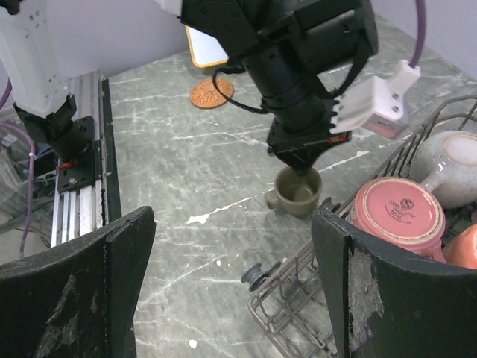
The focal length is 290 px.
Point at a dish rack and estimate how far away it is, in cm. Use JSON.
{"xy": [287, 306], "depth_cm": 37.4}
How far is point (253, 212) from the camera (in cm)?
46.2
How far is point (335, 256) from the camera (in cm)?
11.0
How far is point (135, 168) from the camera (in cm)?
55.7
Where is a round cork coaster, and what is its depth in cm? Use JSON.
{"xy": [204, 95], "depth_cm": 64.4}
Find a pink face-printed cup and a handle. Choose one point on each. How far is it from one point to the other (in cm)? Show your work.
Pink face-printed cup: at (393, 209), depth ~ 29.9 cm
Handle: at (270, 197), depth ~ 44.1 cm
Gap across the image ~ 11.3 cm
Depth gap = 44.1 - 29.9 = 14.2 cm
Distance = sqrt(gap across the image**2 + depth gap**2) = sqrt(11.3**2 + 14.2**2) = 18.1 cm
